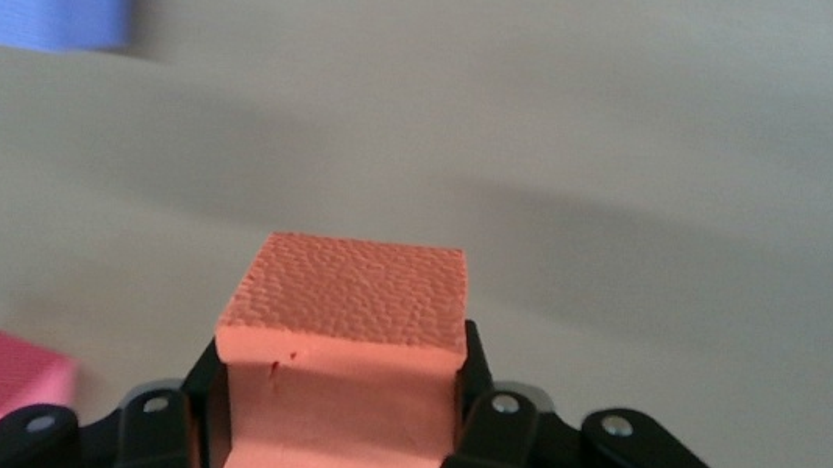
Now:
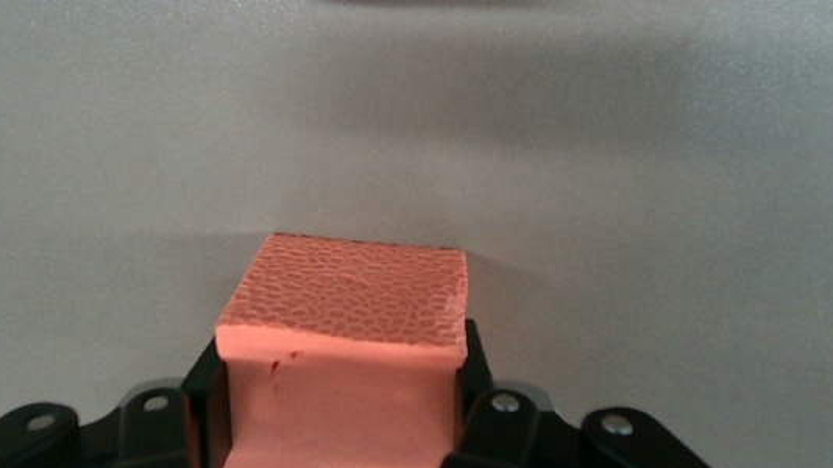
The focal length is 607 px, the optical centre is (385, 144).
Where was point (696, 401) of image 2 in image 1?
[216, 272]
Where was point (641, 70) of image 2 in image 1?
[183, 96]
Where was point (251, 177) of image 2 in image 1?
[5, 120]
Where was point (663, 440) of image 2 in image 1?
on the gripper
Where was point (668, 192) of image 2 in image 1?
[198, 159]
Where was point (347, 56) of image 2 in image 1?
[48, 68]
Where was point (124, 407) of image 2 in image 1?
on the gripper
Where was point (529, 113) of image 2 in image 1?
[131, 109]
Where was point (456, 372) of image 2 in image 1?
on the gripper
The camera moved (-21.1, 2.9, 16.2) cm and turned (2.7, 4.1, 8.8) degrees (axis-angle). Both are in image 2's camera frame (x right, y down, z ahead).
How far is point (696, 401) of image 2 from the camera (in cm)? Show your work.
Same point in image 1: (216, 272)
Lens distortion: small
Without the rotation = (216, 272) rotated by (-2.7, -4.1, -8.8) degrees = (191, 334)
Parallax in x = 191 − 696 = -505 px
Pixels from centre = 191 − 385 = -194 px
Depth = (focal length × move right − pixels from centre × move ahead) ÷ parallax = (607 × (-21.1) − (-194) × 16.2) ÷ (-505) = (-12807.7 − (-3142.8)) ÷ (-505) = -9664.9 ÷ (-505) = 19.1 cm
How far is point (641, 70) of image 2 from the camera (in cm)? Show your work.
Same point in image 1: (183, 96)
Lens distortion: small
Without the rotation = (183, 96) rotated by (-2.7, -4.1, -8.8) degrees = (131, 159)
Parallax in x = 131 − 641 = -510 px
Pixels from centre = 131 − 385 = -254 px
Depth = (focal length × move right − pixels from centre × move ahead) ÷ parallax = (607 × (-21.1) − (-254) × 16.2) ÷ (-510) = (-12807.7 − (-4114.8)) ÷ (-510) = -8692.9 ÷ (-510) = 17.0 cm
